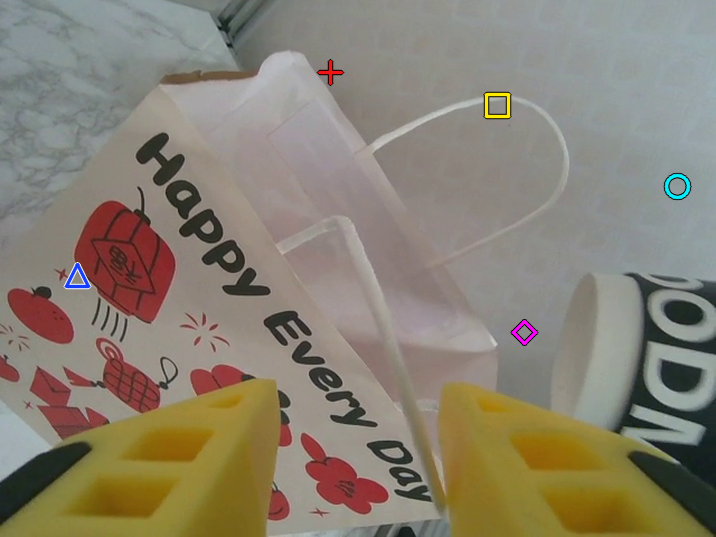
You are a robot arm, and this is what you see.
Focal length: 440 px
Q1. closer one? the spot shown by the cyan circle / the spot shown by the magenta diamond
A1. The spot shown by the cyan circle, by the look of it.

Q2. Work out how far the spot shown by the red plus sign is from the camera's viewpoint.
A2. 65.3 cm or so.

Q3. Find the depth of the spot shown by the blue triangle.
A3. 19.8 cm, roughly.

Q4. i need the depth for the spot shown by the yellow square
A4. I'd estimate 55.4 cm.

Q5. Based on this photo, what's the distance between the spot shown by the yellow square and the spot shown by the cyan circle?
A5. approx 22.5 cm

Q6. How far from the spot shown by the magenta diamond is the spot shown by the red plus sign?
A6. ~47.3 cm

